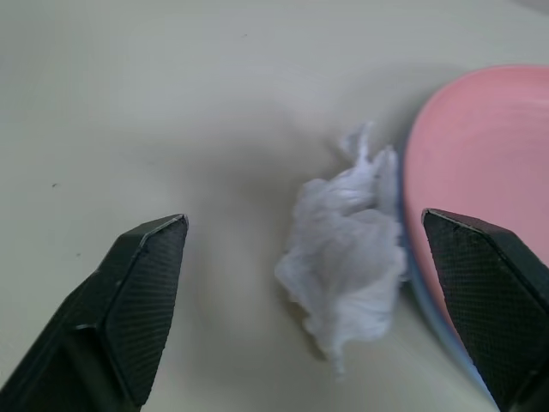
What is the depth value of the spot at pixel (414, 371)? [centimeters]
12.4 cm

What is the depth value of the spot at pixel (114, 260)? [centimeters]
6.7 cm

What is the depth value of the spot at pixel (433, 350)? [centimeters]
13.0 cm

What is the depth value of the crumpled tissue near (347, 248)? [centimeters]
12.4 cm

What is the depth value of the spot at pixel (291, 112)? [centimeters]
19.8 cm

